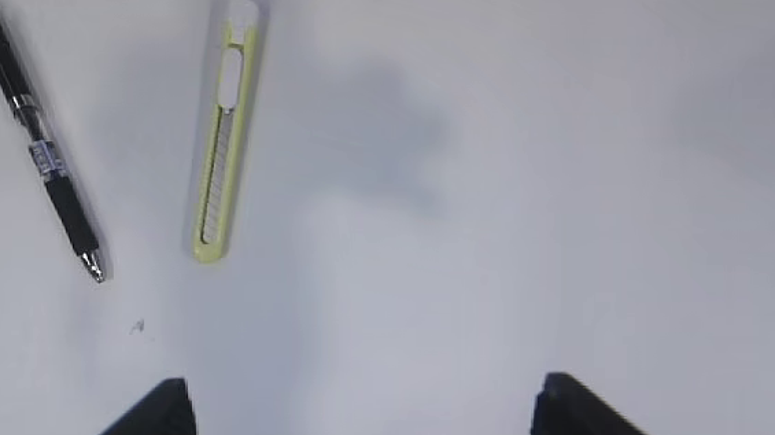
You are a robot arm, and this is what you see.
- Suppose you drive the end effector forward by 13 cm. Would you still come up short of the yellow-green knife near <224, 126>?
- yep
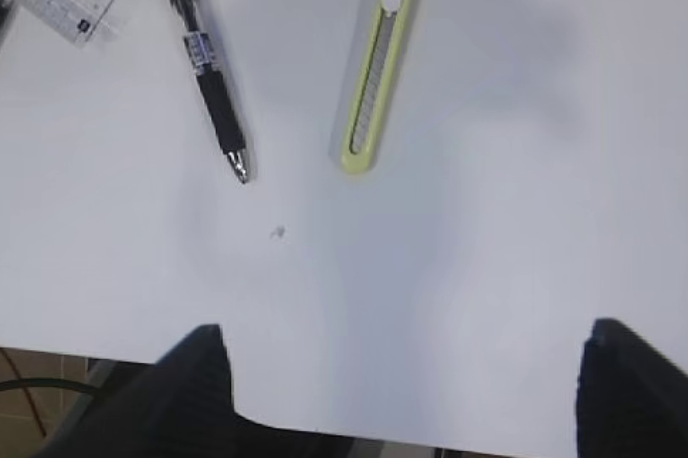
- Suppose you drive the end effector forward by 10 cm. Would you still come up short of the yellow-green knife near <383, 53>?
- yep
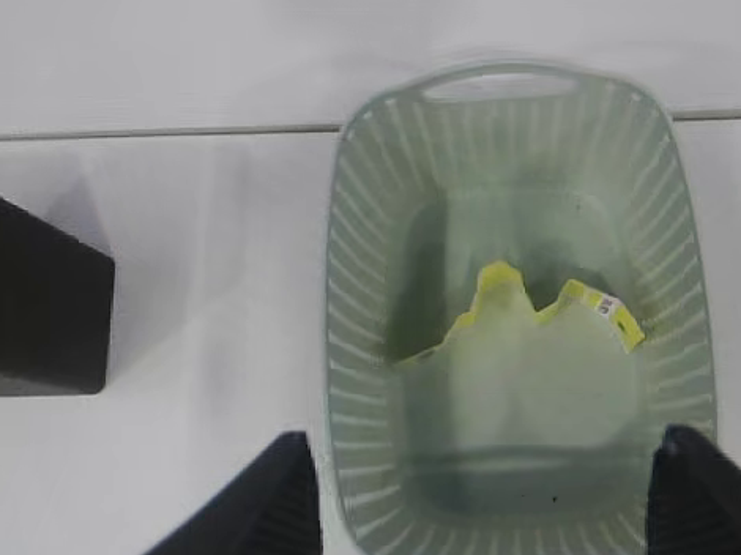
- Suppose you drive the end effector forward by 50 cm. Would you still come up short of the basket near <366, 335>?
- nope
